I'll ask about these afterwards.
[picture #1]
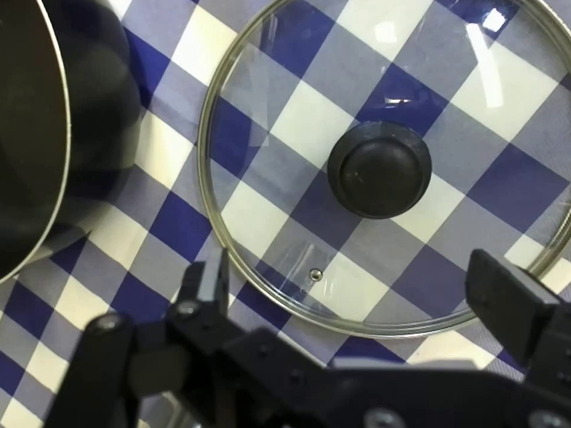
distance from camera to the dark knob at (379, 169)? 247 millimetres.
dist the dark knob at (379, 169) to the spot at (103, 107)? 161 millimetres.
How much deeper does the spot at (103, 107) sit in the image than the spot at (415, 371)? 150 millimetres.
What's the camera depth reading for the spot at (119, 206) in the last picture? 345 millimetres.
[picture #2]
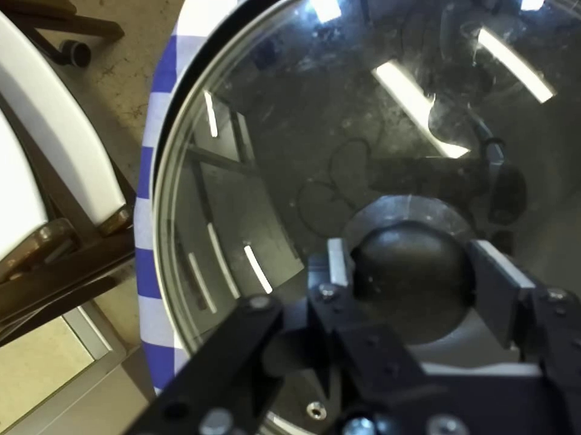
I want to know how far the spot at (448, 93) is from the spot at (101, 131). 1142 millimetres.
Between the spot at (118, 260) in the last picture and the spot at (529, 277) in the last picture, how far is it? 712 millimetres.
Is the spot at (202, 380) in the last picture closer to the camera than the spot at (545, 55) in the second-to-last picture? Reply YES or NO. YES.
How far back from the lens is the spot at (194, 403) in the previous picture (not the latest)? 112 millimetres.
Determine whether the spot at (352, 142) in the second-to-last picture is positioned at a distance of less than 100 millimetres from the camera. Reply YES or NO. NO.
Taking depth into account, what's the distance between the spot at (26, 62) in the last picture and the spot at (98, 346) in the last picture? 801 millimetres.
